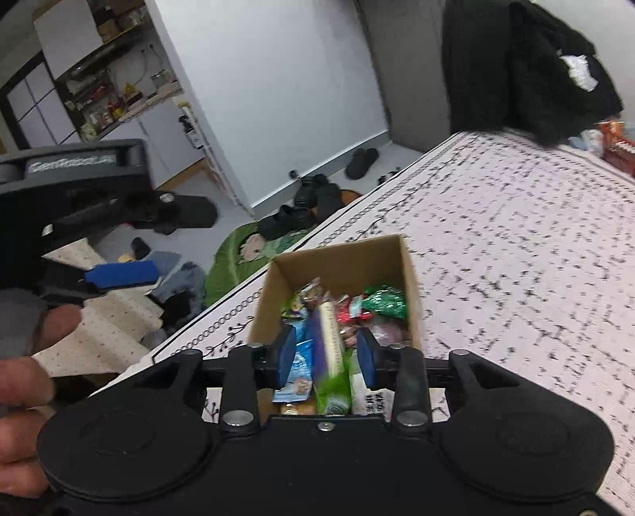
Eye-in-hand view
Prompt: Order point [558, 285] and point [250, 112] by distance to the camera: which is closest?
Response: point [558, 285]

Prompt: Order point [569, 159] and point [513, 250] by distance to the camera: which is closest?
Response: point [513, 250]

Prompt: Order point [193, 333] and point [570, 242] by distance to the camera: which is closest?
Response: point [570, 242]

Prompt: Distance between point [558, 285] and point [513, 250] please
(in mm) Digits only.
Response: 81

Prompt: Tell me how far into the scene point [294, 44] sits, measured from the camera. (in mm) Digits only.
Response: 1059

